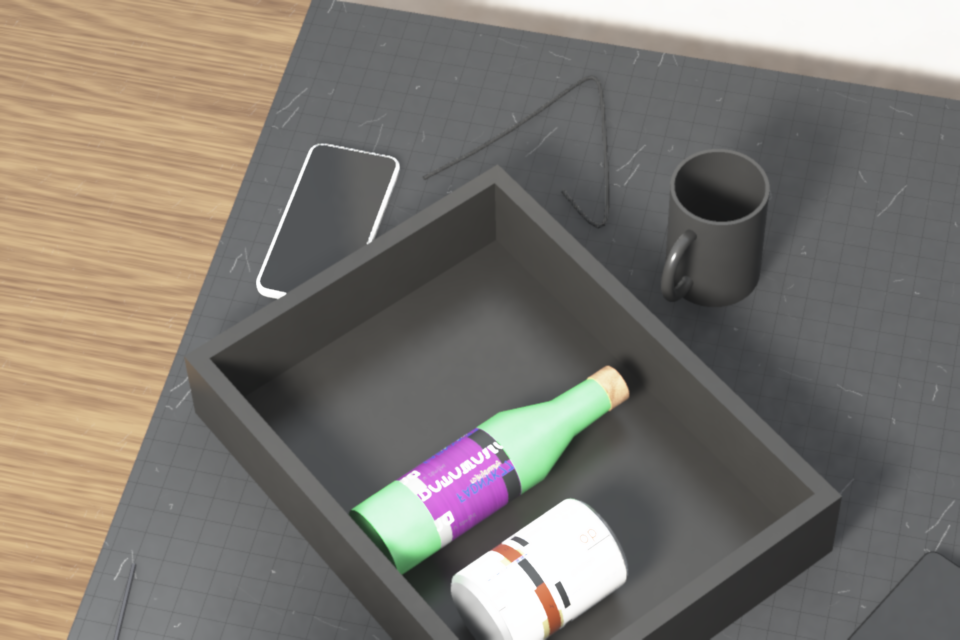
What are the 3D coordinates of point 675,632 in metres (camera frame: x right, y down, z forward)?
(0.138, 0.220, 1.762)

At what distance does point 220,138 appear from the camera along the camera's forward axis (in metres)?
3.064

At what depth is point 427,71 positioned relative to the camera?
2151 millimetres

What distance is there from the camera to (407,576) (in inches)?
72.76

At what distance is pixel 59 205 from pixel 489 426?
4.182 ft

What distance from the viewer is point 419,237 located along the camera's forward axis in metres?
1.960

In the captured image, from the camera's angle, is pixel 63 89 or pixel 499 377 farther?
pixel 63 89

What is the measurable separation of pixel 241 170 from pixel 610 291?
3.927 feet

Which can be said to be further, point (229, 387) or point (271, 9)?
point (271, 9)

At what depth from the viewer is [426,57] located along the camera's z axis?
216.1 cm

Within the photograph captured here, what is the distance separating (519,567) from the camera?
1.765 m

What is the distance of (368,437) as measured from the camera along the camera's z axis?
1.923m

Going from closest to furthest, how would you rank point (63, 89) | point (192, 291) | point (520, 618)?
point (520, 618), point (192, 291), point (63, 89)

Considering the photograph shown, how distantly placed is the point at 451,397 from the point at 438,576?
16.1cm

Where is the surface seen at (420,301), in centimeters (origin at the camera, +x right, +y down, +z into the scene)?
(-4.7, -1.5, 200.0)

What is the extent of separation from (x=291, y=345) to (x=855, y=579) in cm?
46.7

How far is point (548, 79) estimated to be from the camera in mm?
2143
